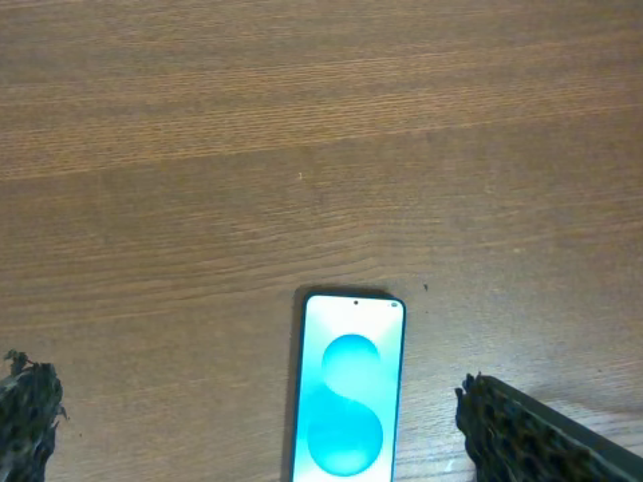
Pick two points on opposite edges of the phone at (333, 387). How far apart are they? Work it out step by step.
True size ~ 7.5 cm
Endpoints: (298, 385), (398, 393)
Size in the image = sqrt((398 - 298)**2 + (393 - 385)**2) = 100 px
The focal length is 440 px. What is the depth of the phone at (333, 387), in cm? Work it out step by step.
Distance from the camera = focal length * true size / size in the image = 440 * 7.5 / 100 = 33.0 cm
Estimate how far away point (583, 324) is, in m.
0.349
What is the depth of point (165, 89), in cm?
31.6
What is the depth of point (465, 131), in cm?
34.2
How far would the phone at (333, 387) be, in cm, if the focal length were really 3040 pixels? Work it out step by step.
Distance from the camera = focal length * true size / size in the image = 3040 * 7.5 / 100 = 228.0 cm
